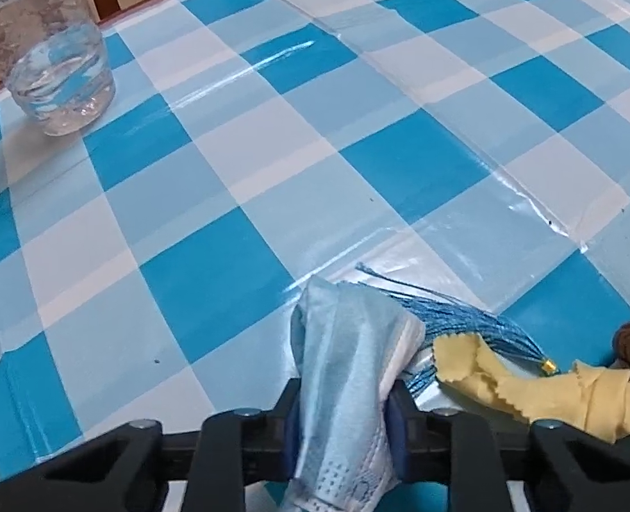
Q1. Work out how far the light blue face mask at (347, 365) is from the camera's viewpoint.
A) 131 millimeters
B) 414 millimeters
C) 73 millimeters
D) 233 millimeters
A1. A

Q2. Order the table at (327, 115) and the yellow cloth at (559, 385) by distance to the camera: which is closest?
A) the yellow cloth
B) the table
A2. A

Q3. What's the depth to the blue tassel at (461, 318)?
A) 101 millimeters
B) 186 millimeters
C) 342 millimeters
A3. B

Q4. Looking at this photo, what's the depth of the spot at pixel (170, 394)?
A) 846 millimeters
B) 180 millimeters
C) 390 millimeters
D) 83 millimeters
A4. B

Q5. In three-dimensional space, how far apart are the light blue face mask at (347, 365) and the table at (327, 115)?
A) 162 millimeters
B) 90 millimeters
C) 28 millimeters
D) 50 millimeters
A5. A

